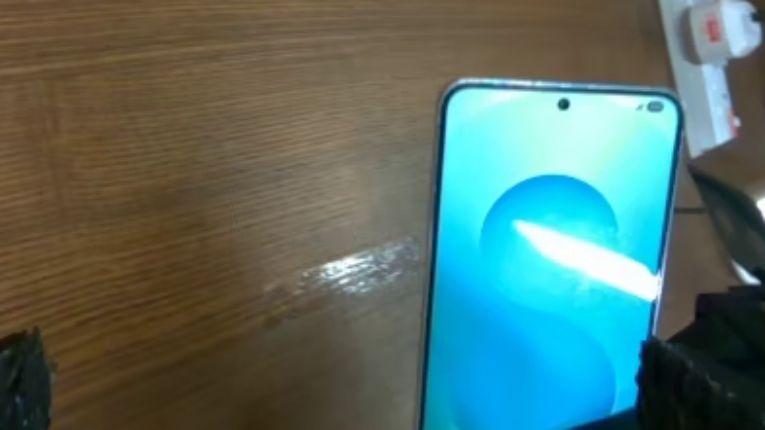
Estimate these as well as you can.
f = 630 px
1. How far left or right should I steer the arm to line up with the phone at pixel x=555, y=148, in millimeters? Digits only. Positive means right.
+46
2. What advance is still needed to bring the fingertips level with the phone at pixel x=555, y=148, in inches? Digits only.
2.3
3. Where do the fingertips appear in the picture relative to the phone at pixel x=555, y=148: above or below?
below
